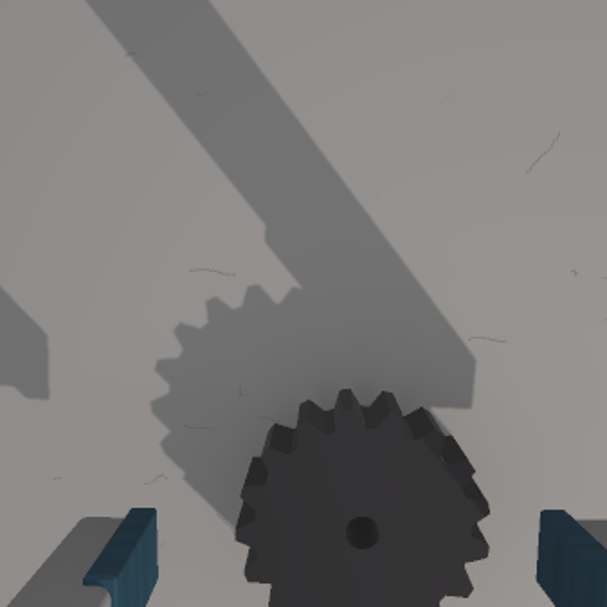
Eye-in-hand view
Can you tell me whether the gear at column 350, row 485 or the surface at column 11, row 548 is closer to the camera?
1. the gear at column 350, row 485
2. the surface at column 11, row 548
1
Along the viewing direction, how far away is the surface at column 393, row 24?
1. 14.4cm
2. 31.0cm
1
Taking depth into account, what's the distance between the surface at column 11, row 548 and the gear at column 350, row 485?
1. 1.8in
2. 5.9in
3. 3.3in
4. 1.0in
3
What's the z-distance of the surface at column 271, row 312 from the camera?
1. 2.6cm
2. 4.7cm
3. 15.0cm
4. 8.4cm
3
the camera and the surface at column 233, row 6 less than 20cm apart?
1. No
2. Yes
2
